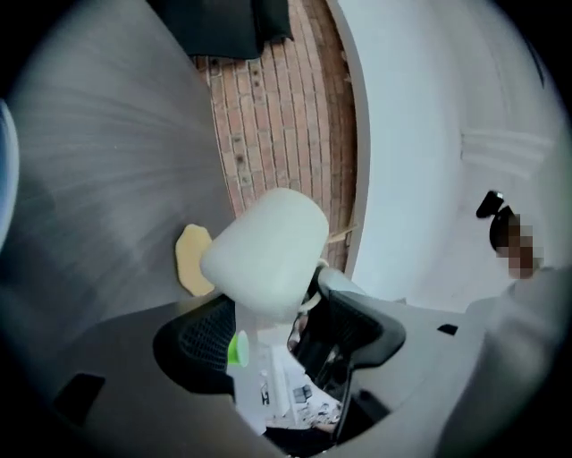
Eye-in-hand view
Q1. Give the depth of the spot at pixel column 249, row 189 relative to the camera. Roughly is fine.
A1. 65 centimetres

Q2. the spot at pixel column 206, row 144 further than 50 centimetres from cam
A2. No

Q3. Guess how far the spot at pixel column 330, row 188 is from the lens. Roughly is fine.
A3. 69 centimetres

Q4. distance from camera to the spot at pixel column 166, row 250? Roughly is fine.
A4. 17 centimetres

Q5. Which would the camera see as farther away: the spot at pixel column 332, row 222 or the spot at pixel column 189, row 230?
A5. The spot at pixel column 332, row 222

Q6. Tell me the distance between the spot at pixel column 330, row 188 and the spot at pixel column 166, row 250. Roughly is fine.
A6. 72 centimetres

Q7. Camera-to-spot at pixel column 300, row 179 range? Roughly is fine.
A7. 66 centimetres

